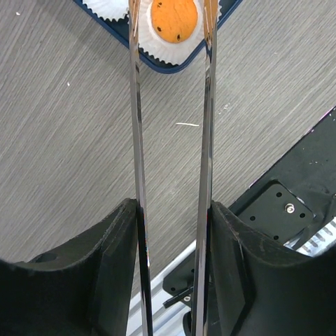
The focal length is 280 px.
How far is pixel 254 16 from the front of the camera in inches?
9.67

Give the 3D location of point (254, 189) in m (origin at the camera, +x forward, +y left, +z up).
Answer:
(0.307, -0.099, -0.024)

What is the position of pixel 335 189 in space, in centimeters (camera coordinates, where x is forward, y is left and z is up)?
(29.8, -18.7, -2.4)

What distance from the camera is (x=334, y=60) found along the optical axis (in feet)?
0.83

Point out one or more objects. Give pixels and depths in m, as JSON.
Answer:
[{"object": "orange cookie", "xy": [175, 20], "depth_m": 0.242}, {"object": "dark blue box", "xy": [165, 68], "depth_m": 0.218}]

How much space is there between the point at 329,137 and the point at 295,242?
131 millimetres

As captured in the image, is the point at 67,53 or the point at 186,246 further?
the point at 186,246

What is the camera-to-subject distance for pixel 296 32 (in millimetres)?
248

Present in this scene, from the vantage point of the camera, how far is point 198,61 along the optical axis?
26.2 cm

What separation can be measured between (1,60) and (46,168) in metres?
0.12

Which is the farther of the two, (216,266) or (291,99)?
(291,99)

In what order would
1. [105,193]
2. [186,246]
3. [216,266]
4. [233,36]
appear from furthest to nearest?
[186,246] > [105,193] > [233,36] > [216,266]

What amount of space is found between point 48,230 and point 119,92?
0.19m

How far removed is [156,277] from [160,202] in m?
0.11

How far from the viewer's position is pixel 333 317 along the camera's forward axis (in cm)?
3.7

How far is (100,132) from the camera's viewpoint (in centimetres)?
29.2

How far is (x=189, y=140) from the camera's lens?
290 mm

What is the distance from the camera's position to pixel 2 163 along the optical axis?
0.31m
